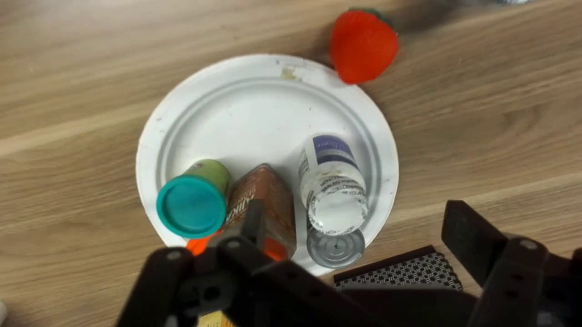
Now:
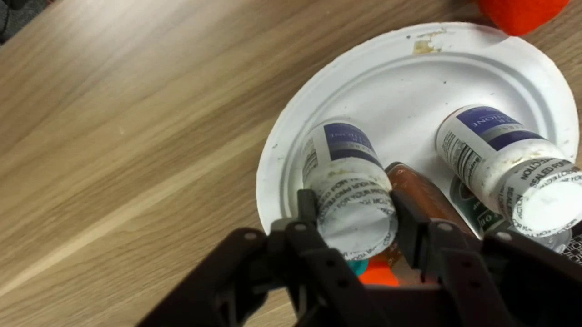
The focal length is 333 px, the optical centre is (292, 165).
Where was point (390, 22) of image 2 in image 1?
[273, 49]
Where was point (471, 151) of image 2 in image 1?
[306, 163]
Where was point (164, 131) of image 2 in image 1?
[71, 80]
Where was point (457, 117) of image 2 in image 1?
[313, 138]
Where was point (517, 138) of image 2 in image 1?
[333, 159]
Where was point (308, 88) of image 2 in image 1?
[194, 78]
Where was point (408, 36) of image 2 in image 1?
[277, 62]
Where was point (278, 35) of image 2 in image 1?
[183, 31]
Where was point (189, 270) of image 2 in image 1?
[66, 214]
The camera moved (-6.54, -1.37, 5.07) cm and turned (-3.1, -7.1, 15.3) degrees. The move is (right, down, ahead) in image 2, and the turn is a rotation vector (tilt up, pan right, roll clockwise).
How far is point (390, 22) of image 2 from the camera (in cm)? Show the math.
Match in image 1: (273, 49)
Lens distortion: small
Without the rotation = (273, 49) rotated by (3.1, 7.1, -15.3) degrees = (281, 33)
Disparity in x = 281 − 390 = -109 px
Pixels from centre = 281 − 292 = -11 px
Depth = (focal length × move right − pixels from centre × move ahead) ÷ disparity = (333 × (-6.54) − (-11) × 5.07) ÷ (-109) = (-2177.82 − (-55.77)) ÷ (-109) = -2122.05 ÷ (-109) = 19.5 cm
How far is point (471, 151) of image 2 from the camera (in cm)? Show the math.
Match in image 1: (306, 163)
Lens distortion: small
Without the rotation = (306, 163) rotated by (3.1, 7.1, -15.3) degrees = (344, 136)
Disparity in x = 344 − 471 = -127 px
Pixels from centre = 344 − 292 = 52 px
Depth = (focal length × move right − pixels from centre × move ahead) ÷ disparity = (333 × (-6.54) − 52 × 5.07) ÷ (-127) = (-2177.82 − 263.64) ÷ (-127) = -2441.46 ÷ (-127) = 19.2 cm
